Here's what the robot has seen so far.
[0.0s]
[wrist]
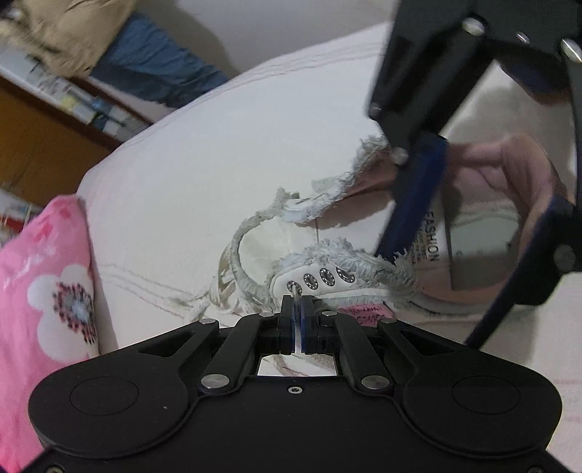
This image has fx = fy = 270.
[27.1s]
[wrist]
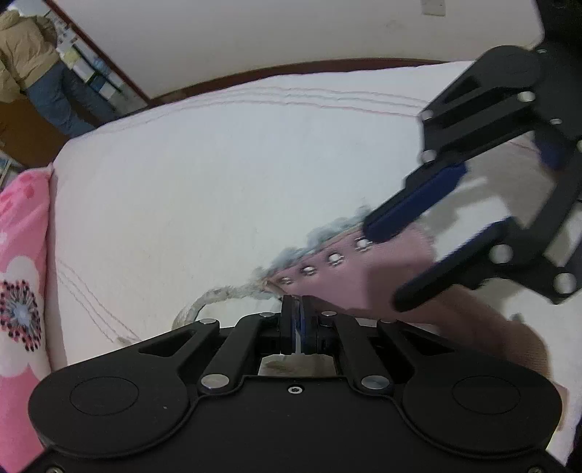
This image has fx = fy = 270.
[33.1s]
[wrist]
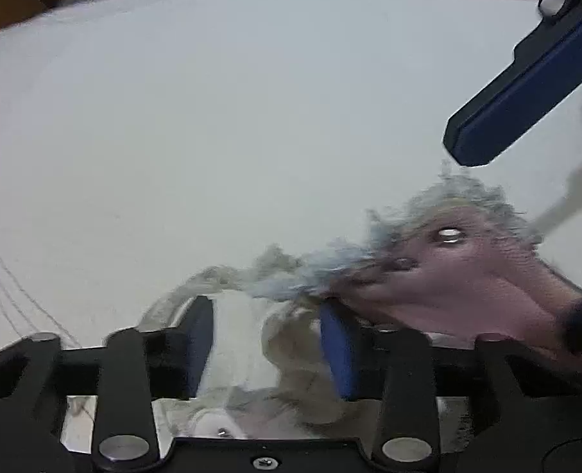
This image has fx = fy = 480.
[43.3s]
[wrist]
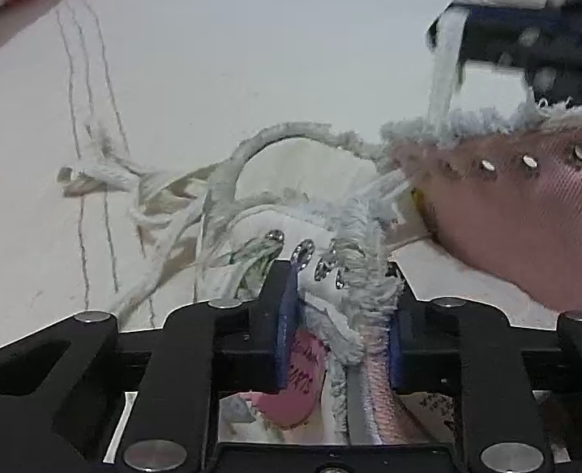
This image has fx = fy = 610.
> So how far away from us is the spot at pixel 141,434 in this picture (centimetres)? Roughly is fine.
Roughly 7 cm.
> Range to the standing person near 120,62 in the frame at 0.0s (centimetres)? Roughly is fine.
Roughly 66 cm.
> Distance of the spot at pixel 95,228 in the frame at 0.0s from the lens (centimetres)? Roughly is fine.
Roughly 60 cm.
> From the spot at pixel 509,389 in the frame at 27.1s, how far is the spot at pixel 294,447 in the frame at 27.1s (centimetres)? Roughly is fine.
Roughly 5 cm.
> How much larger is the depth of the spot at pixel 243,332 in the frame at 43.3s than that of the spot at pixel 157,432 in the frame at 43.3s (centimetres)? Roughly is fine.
Roughly 4 cm.
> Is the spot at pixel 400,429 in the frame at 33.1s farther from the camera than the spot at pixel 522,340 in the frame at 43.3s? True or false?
False.
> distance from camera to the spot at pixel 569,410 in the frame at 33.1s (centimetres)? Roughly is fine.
Roughly 7 cm.
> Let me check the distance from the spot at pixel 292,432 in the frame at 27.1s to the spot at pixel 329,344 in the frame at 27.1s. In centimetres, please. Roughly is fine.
Roughly 5 cm.
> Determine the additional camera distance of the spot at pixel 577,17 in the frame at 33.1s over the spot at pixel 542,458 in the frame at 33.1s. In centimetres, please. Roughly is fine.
Roughly 4 cm.
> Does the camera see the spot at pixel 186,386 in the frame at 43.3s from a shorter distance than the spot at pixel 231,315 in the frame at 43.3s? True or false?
True.
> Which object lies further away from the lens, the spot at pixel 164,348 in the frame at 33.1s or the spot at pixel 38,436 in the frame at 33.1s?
The spot at pixel 164,348 in the frame at 33.1s.
